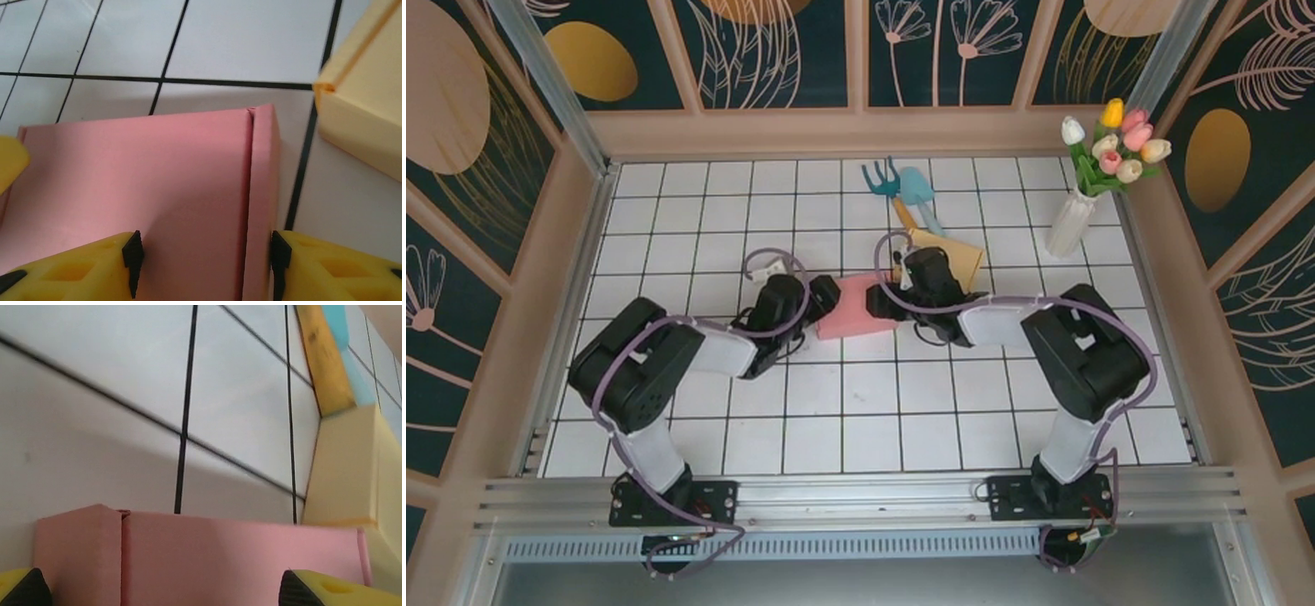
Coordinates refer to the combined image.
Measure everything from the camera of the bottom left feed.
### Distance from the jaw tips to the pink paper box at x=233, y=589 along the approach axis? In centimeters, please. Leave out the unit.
1.1

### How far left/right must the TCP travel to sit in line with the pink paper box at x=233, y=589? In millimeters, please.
right by 21

